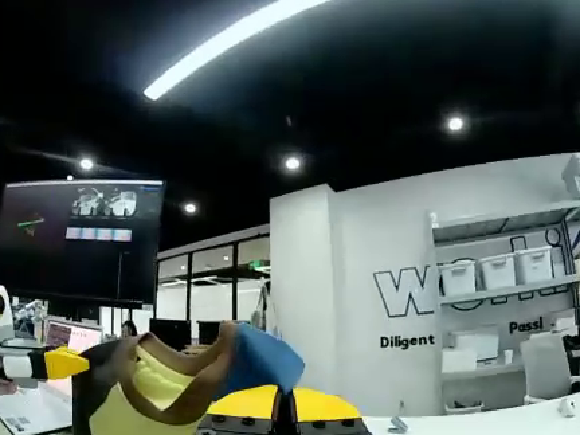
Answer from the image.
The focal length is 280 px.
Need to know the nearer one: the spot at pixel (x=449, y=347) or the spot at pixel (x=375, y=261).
spot at pixel (x=449, y=347)
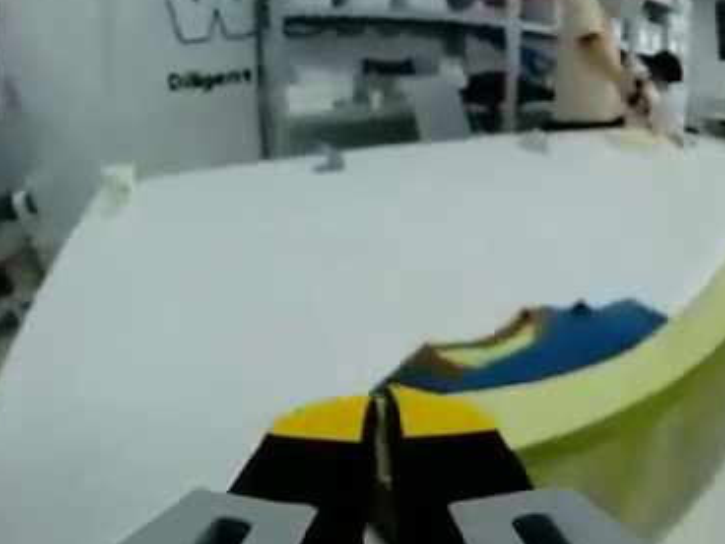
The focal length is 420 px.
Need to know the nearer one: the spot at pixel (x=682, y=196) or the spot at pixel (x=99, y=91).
spot at pixel (x=682, y=196)
